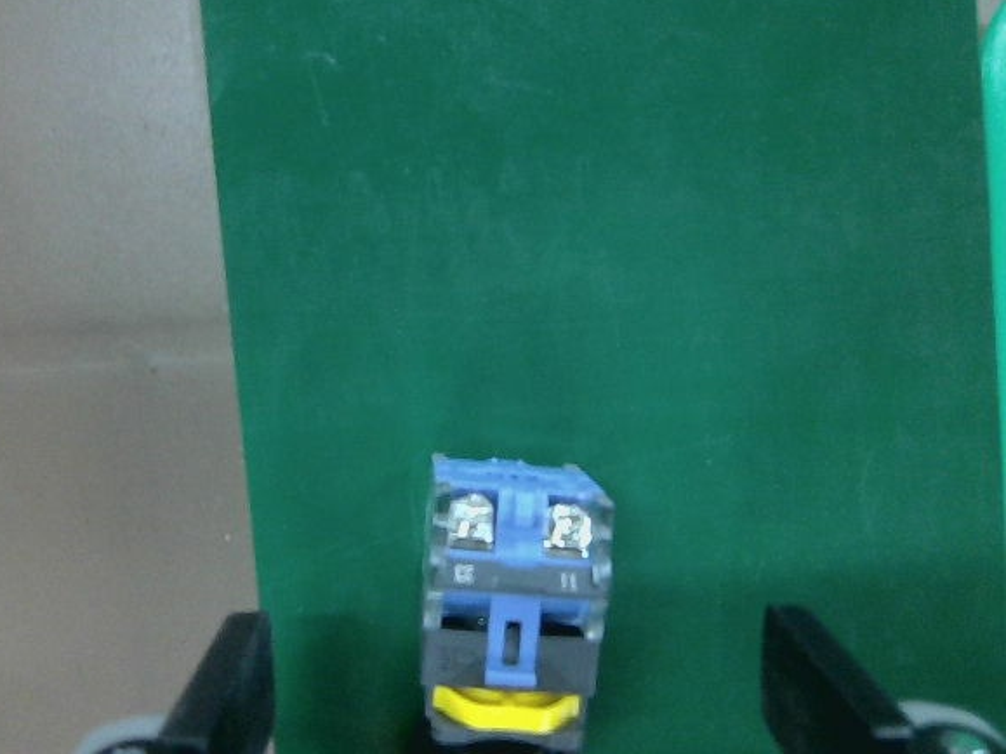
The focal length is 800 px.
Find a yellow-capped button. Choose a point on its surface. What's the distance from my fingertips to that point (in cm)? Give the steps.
Where the fingertips would meet: at (514, 633), depth ≈ 16.0 cm
Yellow-capped button: at (518, 589), depth ≈ 13.8 cm
Forward = object depth - fingertip depth = 13.8 - 16.0 = -2.2 cm
Right of the fingertips ≈ -0.1 cm
Down from the fingertips ≈ -1.6 cm
Total distance = √(forward² + right² + down²) = √((-2.2)² + (-0.1)² + (-1.6)²) = 2.7 cm
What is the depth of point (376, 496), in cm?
15.7
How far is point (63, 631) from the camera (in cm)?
23.5
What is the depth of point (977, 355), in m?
0.15
